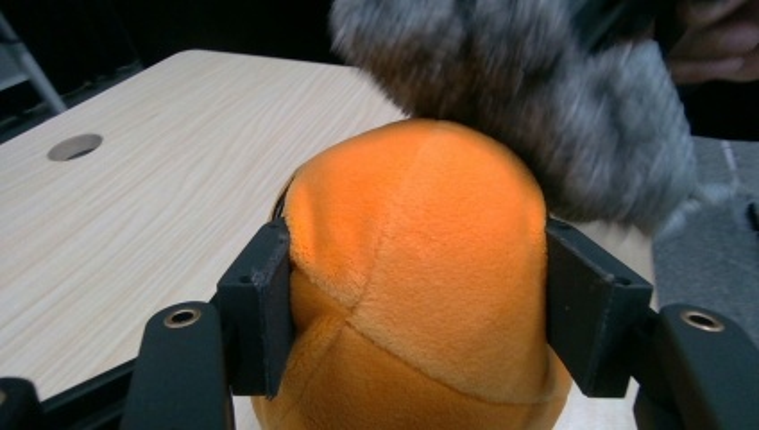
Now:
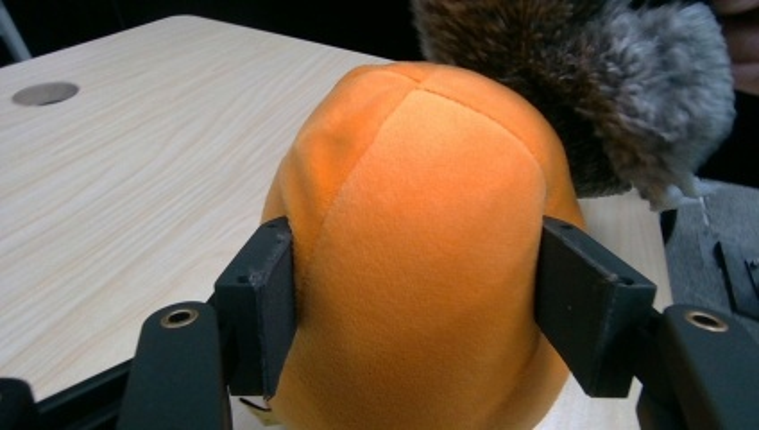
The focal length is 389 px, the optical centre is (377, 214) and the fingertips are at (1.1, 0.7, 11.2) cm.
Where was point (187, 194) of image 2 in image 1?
[204, 230]
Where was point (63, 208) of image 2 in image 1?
[102, 254]
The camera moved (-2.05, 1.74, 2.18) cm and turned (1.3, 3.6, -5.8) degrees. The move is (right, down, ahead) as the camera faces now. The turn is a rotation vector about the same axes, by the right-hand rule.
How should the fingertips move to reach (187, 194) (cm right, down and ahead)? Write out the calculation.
Same point in image 1: (204, 230)
Lens distortion: small
Without the rotation = (204, 230) rotated by (-1.3, -3.6, 5.8) degrees = (173, 220)
Disparity in y = 220 - 194 = 26 px
Pixels from centre = 220 - 214 = 6 px
Depth = (focal length · move down - pixels from centre · move ahead) / disparity = (389 · 1.74 - 6 · 2.18) / 26 = (676.86 - 13.08) / 26 = 663.78 / 26 = 25.5 cm
Right of the camera = (x - centre x) · depth / focal length = (187 - 377) · 25.5 / 389 = -12.5 cm
Down from the camera = (y - centre y) · depth / focal length = (194 - 214) · 25.5 / 389 = -1.3 cm
Offset = (right, down, depth) - fingertips = (-12.5, -1.3, 25.5) - (1.1, 0.7, 11.2) = (-13.6, -2.0, 14.3) cm
Between the fingers? no
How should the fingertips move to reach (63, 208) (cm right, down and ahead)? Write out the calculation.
Same point in image 1: (102, 254)
Lens distortion: small
Without the rotation = (102, 254) rotated by (-1.3, -3.6, 5.8) degrees = (60, 234)
Disparity in y = 234 - 208 = 26 px
Pixels from centre = 234 - 214 = 20 px
Depth = (focal length · move down - pixels from centre · move ahead) / disparity = (389 · 1.74 - 20 · 2.18) / 26 = (676.86 - 43.6) / 26 = 633.26 / 26 = 24.4 cm
Right of the camera ≈ -20.0 cm
Down from the camera ≈ -0.4 cm
Offset = (right, down, depth) - fingertips = (-20.0, -0.4, 24.4) - (1.1, 0.7, 11.2) = (-21.1, -1.1, 13.2) cm
Between the fingers? no
